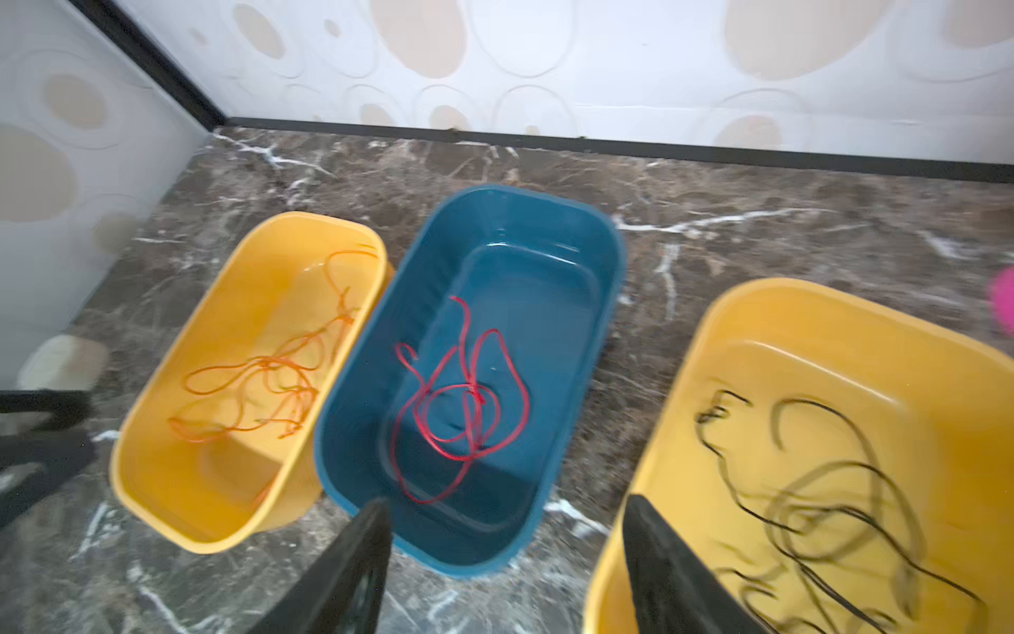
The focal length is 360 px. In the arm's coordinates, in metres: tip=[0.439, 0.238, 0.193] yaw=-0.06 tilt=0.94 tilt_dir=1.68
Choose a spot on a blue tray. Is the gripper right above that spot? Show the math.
Blue tray: pixel (523, 252)
Spot straight below the gripper: (560, 506)
Gap right in the picture ~ -0.019 m
Gap up in the picture ~ 0.199 m
Picture right, in the arm's axes = (cos(yaw), sin(yaw)) = (cos(-0.06), sin(-0.06)) = (0.998, -0.060)
Picture up, in the arm's axes = (-sin(yaw), cos(yaw)) = (0.060, 0.998)
Move = gap right * picture right + gap up * picture up = -0.019 * (0.998, -0.060) + 0.199 * (0.060, 0.998) = (-0.007, 0.200) m
New position = tip + move = (0.439, 0.238) + (-0.007, 0.200) = (0.432, 0.438) m
Distance to move = sqrt((-0.007)**2 + 0.200**2) = 0.200 m
Lined up (within 0.02 m)? 0.200 >= 0.02, so no
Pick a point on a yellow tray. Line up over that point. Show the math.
Yellow tray: pixel (790, 339)
Spot straight below the gripper: (560, 506)
Gap right in the picture ~ 0.165 m
Gap up in the picture ~ 0.093 m
Picture right, in the arm's axes = (cos(yaw), sin(yaw)) = (cos(-0.06), sin(-0.06)) = (0.998, -0.060)
Picture up, in the arm's axes = (-sin(yaw), cos(yaw)) = (0.060, 0.998)
Move = gap right * picture right + gap up * picture up = 0.165 * (0.998, -0.060) + 0.093 * (0.060, 0.998) = (0.170, 0.083) m
New position = tip + move = (0.439, 0.238) + (0.170, 0.083) = (0.609, 0.321) m
Distance to move = sqrt(0.170**2 + 0.083**2) = 0.189 m
Lined up before the move (within 0.02 m)? 0.189 >= 0.02, so no
